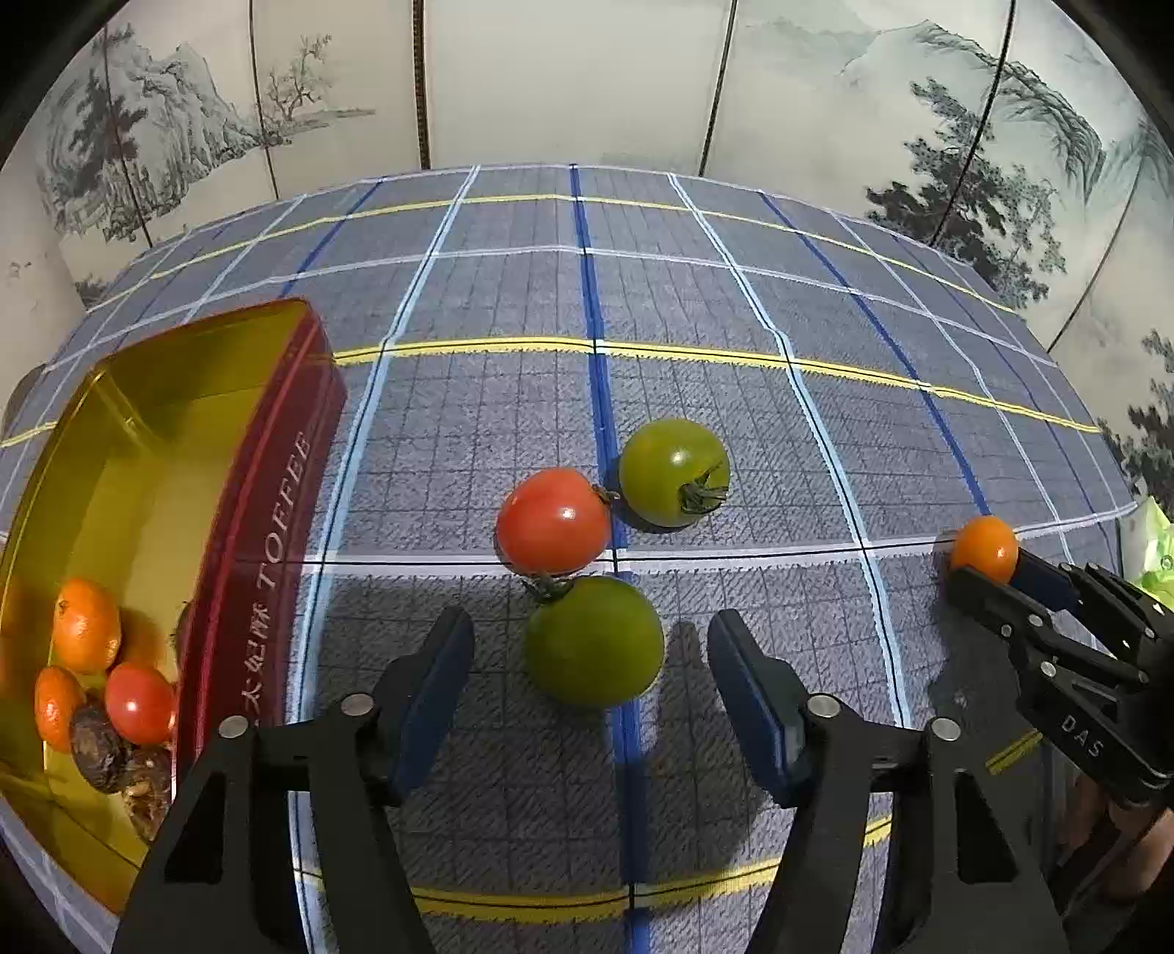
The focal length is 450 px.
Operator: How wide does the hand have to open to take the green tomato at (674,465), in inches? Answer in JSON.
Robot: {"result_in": 1.4}
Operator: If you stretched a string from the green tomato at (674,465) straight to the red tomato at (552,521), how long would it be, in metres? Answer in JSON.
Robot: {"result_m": 0.041}
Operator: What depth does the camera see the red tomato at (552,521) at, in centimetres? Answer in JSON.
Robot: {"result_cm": 12.7}
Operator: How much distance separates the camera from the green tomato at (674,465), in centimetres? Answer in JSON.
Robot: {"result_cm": 13.5}
